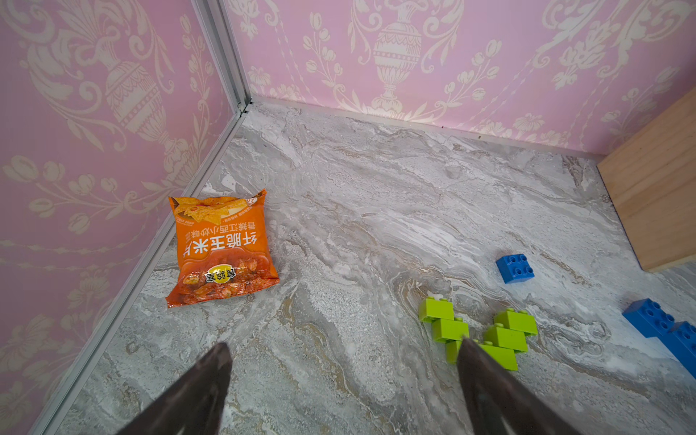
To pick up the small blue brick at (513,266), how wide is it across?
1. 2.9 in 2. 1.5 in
2
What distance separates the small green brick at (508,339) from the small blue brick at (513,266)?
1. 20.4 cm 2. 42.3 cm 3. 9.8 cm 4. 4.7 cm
3
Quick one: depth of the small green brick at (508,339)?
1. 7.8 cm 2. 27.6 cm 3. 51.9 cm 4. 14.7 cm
2
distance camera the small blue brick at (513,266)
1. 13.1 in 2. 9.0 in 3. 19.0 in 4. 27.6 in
1
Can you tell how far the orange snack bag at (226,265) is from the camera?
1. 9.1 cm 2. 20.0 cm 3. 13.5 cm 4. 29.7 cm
4
